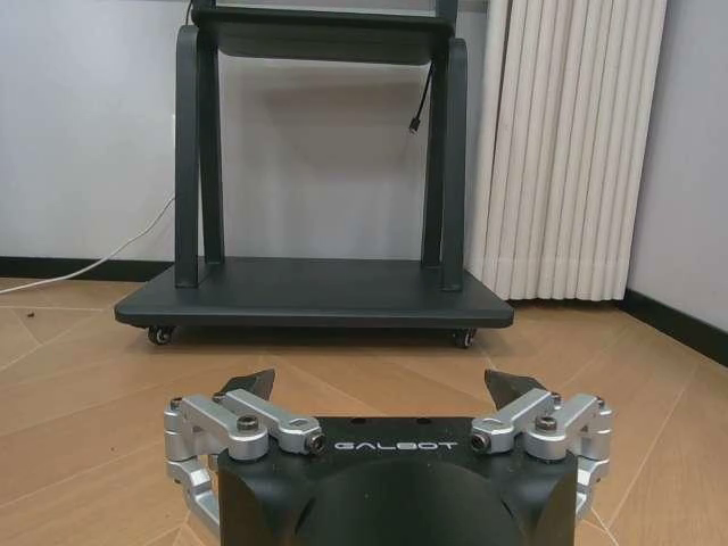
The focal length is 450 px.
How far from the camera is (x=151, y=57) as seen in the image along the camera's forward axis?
1.069 meters

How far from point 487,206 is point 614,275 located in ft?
1.154

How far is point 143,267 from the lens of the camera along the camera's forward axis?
1186 mm

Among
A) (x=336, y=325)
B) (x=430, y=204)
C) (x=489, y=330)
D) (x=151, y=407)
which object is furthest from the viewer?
(x=430, y=204)

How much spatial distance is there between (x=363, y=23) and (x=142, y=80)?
609 millimetres

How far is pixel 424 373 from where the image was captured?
739 mm

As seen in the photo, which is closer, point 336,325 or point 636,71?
point 336,325

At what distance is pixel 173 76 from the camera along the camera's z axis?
1058mm

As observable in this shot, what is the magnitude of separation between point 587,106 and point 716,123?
0.770 feet

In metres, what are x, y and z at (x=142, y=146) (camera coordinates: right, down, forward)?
(-0.543, -0.328, 1.119)

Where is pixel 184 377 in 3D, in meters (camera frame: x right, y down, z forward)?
(-0.270, 0.159, 0.693)

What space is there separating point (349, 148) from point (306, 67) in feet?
0.713

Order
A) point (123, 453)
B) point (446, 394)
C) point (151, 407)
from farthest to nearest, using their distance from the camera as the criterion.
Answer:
point (446, 394) > point (151, 407) > point (123, 453)

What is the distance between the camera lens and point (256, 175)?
1140 mm

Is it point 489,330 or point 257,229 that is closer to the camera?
point 489,330

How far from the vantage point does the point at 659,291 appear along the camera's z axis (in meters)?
0.986

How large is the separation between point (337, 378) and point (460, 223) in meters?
0.389

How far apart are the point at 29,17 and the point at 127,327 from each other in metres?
0.796

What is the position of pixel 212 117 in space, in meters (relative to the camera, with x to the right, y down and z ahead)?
(-0.321, -0.349, 0.979)

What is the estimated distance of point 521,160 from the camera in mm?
987

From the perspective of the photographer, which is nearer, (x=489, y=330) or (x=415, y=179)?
(x=489, y=330)

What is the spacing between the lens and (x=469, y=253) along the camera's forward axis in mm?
1082

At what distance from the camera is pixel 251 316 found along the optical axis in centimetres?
74.6
